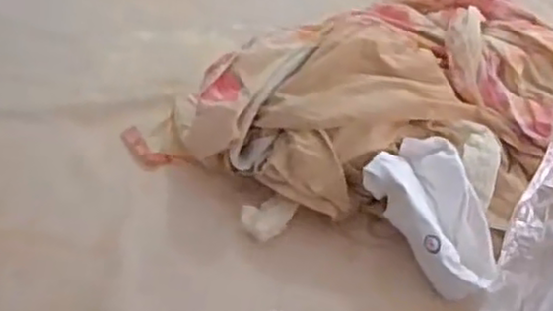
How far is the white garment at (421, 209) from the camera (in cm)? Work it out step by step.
Edge pixels: (383, 152), (481, 293)
Actual span ≈ 27.8 cm
Span in pixels = √((481 − 383)² + (293 − 152)²) = 172 px
Focal length ≈ 680 px
Distance from the camera = focal length × actual span / span in pixels = 680 × 27.8 / 172 = 109.9 cm
